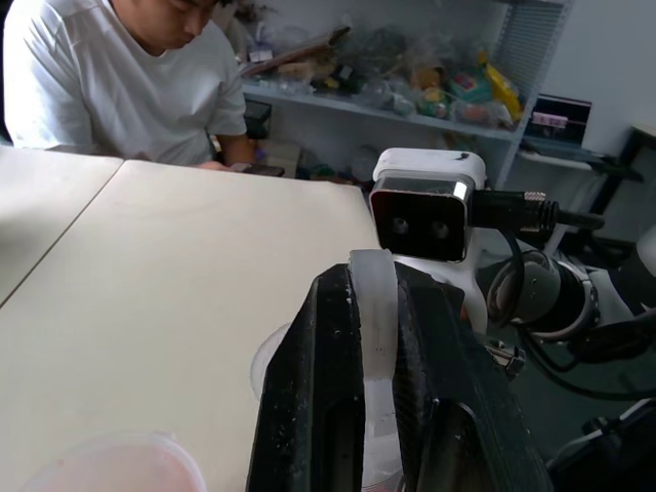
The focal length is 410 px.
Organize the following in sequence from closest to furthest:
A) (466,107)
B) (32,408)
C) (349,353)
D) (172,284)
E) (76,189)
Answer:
(349,353) < (32,408) < (172,284) < (76,189) < (466,107)

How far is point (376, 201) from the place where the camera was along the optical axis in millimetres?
173

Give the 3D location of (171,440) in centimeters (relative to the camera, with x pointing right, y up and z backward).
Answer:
(-10.3, -12.8, -26.9)

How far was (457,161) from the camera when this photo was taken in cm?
16.5

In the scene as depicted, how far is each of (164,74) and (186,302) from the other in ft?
2.132

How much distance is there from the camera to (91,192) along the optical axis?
53.5cm

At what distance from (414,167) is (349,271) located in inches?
3.67

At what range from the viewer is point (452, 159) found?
16.6cm

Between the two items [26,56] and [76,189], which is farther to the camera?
[26,56]

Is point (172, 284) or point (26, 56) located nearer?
point (172, 284)

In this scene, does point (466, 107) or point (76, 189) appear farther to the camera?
point (466, 107)

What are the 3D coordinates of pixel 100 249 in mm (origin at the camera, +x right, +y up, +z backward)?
(-241, 0, -434)

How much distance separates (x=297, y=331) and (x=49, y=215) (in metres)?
0.511

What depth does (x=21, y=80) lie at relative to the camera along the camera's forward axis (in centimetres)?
72.5

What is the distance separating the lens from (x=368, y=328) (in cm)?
8.5

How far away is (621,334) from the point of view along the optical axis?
0.871ft

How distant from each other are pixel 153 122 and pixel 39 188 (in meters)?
0.398

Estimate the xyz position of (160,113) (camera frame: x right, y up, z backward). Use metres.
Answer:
(-0.354, 0.292, -0.865)

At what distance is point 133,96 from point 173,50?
0.129m

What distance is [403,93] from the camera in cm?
152.1

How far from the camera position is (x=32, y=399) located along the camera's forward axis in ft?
0.908

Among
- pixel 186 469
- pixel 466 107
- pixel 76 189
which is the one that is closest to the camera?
pixel 186 469

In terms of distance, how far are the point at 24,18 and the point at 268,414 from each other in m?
0.892
